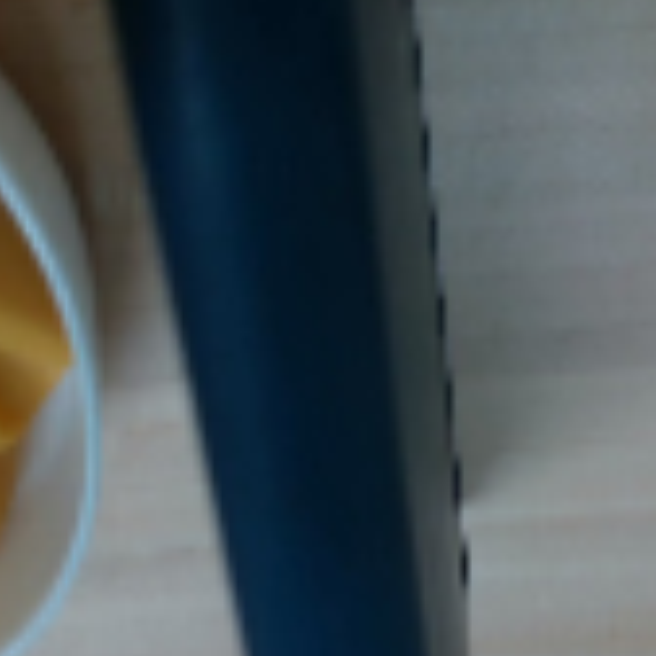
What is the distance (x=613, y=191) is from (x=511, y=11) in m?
0.04

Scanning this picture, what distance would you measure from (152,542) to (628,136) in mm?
145

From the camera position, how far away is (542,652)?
27.1 centimetres

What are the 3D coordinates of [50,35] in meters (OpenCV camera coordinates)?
(-0.059, -0.047, 0.213)

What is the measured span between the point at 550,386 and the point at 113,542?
0.397ft

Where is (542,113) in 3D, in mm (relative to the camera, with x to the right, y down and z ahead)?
(47, -35, 212)

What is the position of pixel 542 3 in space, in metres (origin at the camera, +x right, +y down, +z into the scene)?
(0.045, -0.051, 0.204)

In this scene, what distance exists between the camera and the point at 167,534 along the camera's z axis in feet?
0.86

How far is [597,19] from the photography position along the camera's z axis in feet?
0.67

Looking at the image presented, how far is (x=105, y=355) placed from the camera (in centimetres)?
24.3

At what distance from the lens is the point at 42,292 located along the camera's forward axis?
200 mm

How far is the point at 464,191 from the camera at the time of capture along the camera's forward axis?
0.719ft

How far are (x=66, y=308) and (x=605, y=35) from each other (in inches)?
4.66

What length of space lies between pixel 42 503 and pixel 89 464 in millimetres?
32

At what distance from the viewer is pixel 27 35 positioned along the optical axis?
0.21m

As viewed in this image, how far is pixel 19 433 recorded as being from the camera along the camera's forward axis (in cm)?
21.5

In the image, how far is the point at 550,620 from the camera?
26.7 centimetres
